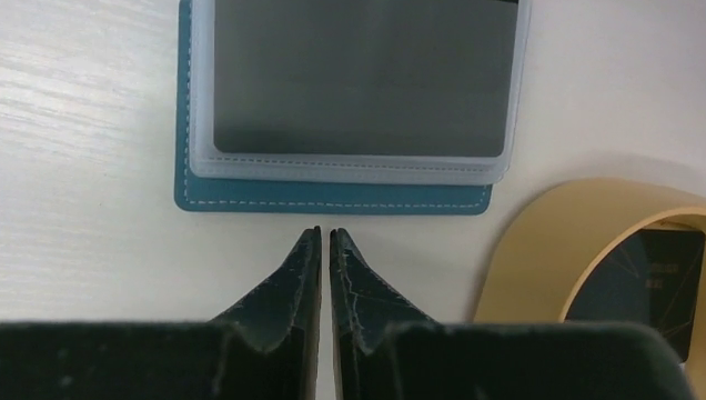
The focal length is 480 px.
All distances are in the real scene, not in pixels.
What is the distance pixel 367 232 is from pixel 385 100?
4.9 cm

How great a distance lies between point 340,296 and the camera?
0.302 ft

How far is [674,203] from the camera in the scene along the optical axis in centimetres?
14.5

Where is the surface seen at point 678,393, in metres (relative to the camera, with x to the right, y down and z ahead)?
(0.022, 0.013, 0.033)

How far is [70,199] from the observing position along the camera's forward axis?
0.434 feet

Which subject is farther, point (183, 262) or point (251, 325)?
point (183, 262)

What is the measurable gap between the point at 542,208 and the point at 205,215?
113mm

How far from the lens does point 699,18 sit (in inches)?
6.89

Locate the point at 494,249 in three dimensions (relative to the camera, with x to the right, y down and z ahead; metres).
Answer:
(0.052, 0.018, 0.182)

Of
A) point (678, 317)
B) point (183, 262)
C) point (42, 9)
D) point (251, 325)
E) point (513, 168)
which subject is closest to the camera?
point (251, 325)

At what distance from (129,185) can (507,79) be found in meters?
0.116

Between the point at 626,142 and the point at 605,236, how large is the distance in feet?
0.199

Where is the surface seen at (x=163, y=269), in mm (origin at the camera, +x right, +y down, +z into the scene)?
(-59, 22, 147)

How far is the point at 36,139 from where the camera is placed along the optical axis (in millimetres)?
125

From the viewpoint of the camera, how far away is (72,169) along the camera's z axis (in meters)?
0.130

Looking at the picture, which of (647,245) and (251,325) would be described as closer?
(251,325)

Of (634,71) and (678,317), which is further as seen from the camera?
(678,317)

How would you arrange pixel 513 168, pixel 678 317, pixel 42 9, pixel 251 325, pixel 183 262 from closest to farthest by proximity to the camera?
pixel 251 325 → pixel 42 9 → pixel 183 262 → pixel 513 168 → pixel 678 317

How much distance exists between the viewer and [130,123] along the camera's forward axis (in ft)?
0.428

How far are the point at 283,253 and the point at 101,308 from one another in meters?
0.058

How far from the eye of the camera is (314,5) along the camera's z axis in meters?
0.122

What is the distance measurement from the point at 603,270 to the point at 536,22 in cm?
9.3

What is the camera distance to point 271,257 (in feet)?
0.512
